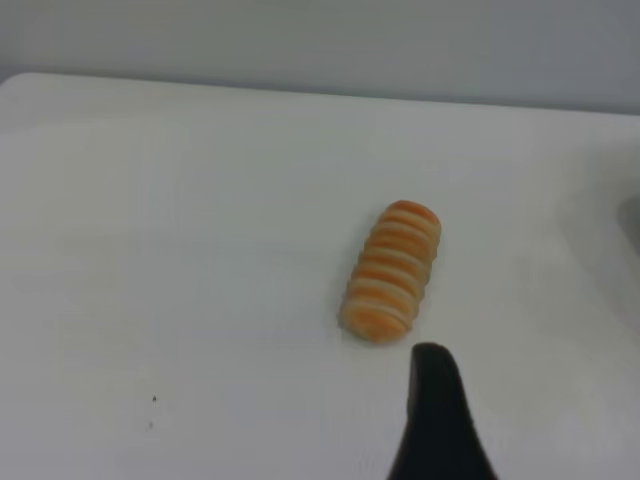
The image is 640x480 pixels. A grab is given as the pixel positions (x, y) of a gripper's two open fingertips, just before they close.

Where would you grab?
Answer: [[346, 258], [436, 292]]

